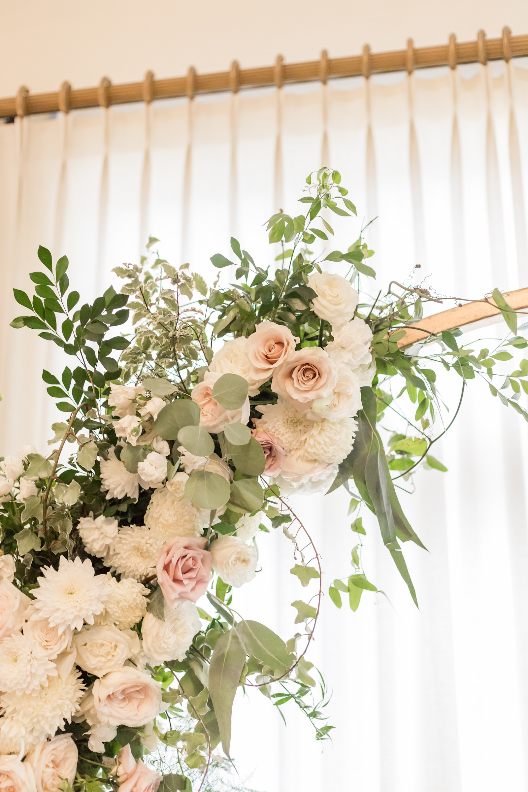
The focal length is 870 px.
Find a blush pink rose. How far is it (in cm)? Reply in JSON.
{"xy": [183, 569], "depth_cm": 100.4}
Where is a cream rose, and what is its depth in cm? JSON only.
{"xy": [127, 698], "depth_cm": 99.0}
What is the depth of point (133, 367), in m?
1.133
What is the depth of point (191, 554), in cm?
101.5
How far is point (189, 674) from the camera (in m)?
1.096
